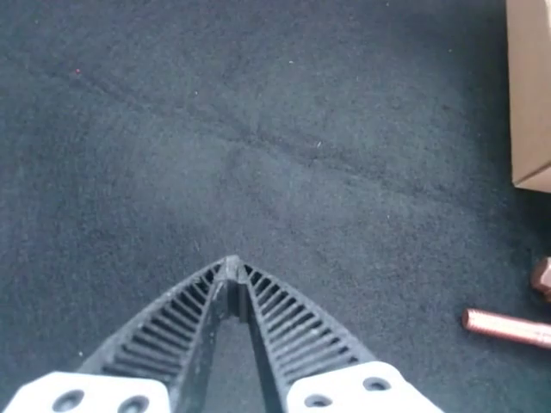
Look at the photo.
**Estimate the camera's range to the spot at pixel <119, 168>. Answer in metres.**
0.200 m

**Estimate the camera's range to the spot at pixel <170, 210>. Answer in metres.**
0.191 m

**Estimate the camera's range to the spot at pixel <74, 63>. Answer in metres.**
0.228 m

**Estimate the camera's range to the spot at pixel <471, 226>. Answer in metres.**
0.193 m

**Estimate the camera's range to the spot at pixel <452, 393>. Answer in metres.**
0.159 m

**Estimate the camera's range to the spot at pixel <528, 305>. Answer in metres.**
0.177 m

